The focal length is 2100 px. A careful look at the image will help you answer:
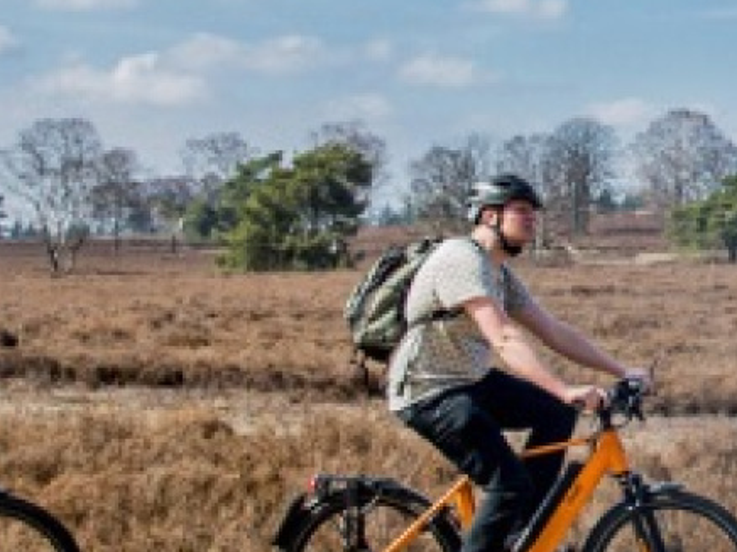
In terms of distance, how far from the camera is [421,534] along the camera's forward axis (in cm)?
785

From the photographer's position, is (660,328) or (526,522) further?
(660,328)

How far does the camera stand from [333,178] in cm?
7578

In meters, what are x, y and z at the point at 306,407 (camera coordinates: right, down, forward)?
(-0.81, 1.77, 28.36)

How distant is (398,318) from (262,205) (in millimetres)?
67861

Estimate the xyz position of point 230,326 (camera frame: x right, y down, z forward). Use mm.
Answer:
(-2781, 1036, 43234)

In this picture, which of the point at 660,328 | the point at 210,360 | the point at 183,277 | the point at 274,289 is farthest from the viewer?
the point at 183,277

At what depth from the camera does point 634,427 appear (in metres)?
19.9

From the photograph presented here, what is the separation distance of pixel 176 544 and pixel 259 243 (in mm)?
64758

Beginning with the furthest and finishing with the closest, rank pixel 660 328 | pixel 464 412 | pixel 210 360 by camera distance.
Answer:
pixel 660 328
pixel 210 360
pixel 464 412

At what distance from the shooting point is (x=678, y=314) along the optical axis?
154ft

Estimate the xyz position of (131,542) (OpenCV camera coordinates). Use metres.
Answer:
(-1.23, 1.39, 11.08)

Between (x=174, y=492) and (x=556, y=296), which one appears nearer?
(x=174, y=492)

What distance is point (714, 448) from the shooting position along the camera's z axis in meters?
13.8

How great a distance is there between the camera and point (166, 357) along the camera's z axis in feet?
117

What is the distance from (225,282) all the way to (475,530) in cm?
5704

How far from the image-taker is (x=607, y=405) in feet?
24.1

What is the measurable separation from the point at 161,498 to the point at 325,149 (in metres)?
65.2

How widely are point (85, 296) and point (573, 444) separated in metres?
50.4

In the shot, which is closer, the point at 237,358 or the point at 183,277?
the point at 237,358

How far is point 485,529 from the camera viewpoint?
7594 millimetres

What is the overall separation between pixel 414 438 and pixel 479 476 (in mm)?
8718

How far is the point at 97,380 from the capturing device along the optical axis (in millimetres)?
33886
